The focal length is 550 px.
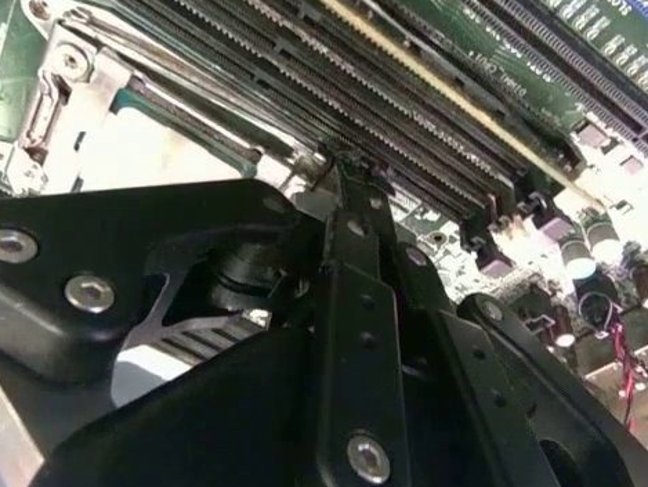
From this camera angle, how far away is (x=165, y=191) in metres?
0.098

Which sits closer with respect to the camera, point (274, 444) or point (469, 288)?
point (274, 444)

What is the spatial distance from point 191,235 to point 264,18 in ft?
0.205

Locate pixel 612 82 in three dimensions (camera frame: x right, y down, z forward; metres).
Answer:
(0.063, -0.035, 0.118)

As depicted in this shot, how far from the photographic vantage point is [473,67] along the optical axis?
0.131 metres

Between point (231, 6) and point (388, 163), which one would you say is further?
point (388, 163)

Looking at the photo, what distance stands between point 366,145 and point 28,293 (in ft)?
0.333

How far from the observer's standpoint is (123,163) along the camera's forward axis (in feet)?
0.506

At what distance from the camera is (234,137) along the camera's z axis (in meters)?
0.148

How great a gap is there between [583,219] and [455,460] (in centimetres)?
10.4

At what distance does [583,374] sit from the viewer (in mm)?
183

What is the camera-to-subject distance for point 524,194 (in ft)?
0.460

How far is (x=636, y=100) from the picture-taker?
4.76 inches

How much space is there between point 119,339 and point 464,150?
10.6cm

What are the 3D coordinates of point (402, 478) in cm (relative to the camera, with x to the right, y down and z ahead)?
(0.9, 2.7, 6.4)

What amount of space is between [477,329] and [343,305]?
0.089 feet

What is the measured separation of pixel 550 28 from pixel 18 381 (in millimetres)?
114

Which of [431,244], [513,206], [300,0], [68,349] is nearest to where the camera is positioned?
[68,349]

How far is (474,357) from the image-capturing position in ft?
0.296

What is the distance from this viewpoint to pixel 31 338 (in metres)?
0.065

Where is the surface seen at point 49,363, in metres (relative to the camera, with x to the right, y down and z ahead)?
(-0.033, 0.014, 0.066)

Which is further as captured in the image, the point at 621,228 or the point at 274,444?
the point at 621,228

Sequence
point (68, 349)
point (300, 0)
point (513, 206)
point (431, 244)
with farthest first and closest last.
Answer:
point (431, 244) > point (513, 206) > point (300, 0) > point (68, 349)
